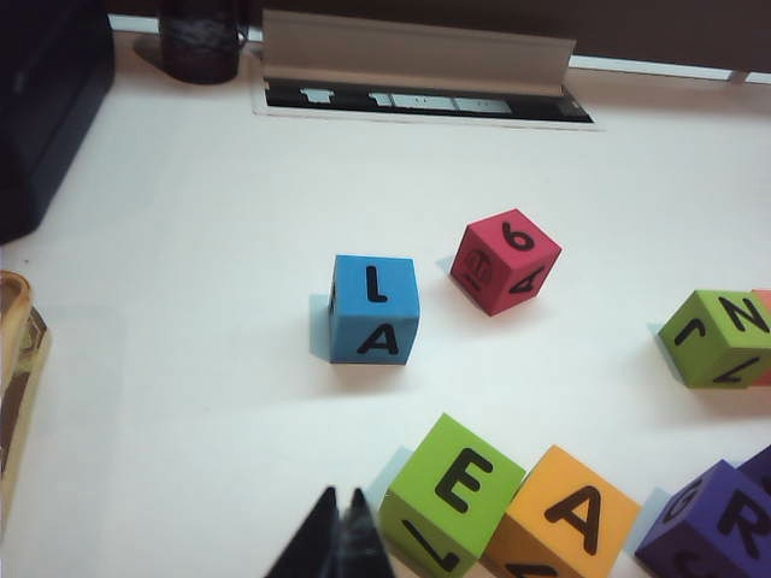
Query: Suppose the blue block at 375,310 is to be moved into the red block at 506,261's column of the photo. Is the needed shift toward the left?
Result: no
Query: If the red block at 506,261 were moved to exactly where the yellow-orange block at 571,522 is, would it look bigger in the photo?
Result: yes
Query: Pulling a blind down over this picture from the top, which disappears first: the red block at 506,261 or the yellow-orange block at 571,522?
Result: the red block
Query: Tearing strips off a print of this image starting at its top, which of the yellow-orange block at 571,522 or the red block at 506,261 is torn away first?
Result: the red block
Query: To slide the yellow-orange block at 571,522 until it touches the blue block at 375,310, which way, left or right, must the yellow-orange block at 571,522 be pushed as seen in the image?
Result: left
